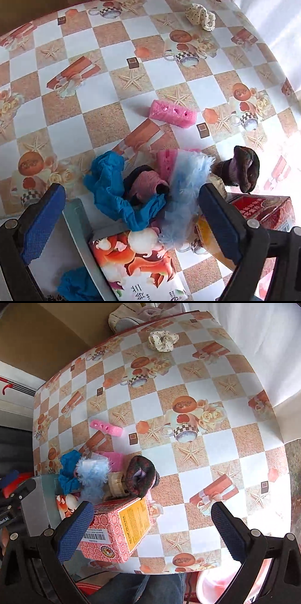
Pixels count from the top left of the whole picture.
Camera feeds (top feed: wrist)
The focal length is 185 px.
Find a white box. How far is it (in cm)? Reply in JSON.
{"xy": [79, 226], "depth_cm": 20.7}
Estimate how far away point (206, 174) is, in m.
0.21
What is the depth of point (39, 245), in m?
0.07
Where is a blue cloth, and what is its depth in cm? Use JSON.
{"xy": [78, 289], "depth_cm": 19.3}
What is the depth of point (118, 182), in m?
0.24
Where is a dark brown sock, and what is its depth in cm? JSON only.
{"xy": [244, 168], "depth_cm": 22.1}
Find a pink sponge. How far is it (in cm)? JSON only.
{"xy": [172, 113], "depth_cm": 26.2}
